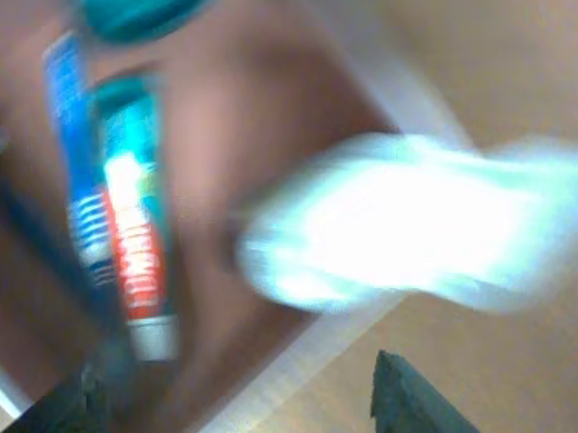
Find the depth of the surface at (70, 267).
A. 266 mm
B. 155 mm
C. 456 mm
A.
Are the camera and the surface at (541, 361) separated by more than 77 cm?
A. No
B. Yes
A.
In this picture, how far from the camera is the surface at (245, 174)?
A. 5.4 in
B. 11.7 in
B.
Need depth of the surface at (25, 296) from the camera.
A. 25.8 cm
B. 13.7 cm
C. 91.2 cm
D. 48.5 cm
A.
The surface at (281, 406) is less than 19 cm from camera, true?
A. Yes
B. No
B.
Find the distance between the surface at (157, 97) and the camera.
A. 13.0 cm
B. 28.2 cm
B.
